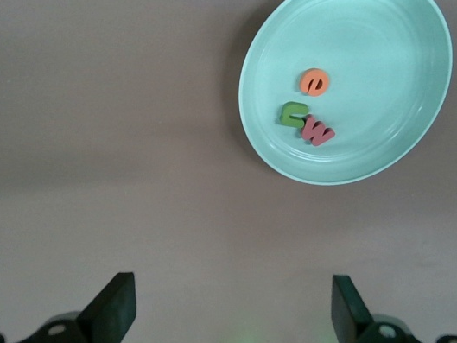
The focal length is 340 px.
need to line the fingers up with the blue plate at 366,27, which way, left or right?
Easy: right.
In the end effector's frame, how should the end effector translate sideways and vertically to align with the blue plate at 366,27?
Move 108 millimeters right and 162 millimeters up.
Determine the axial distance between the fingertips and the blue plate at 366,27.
It's 150 millimeters.
